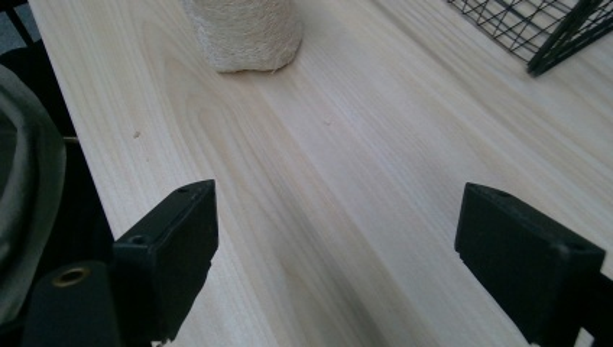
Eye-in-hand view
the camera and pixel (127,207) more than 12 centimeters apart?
Yes.
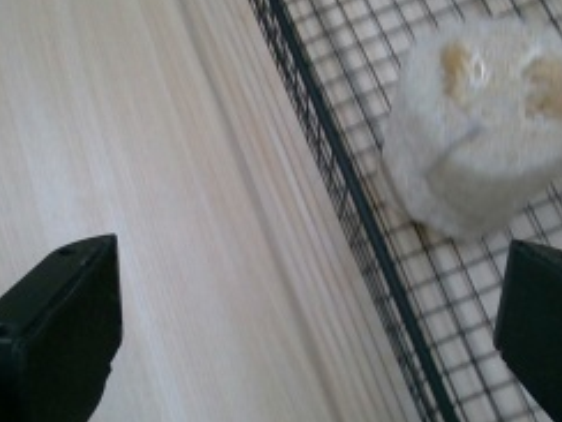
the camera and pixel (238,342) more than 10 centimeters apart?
Yes.
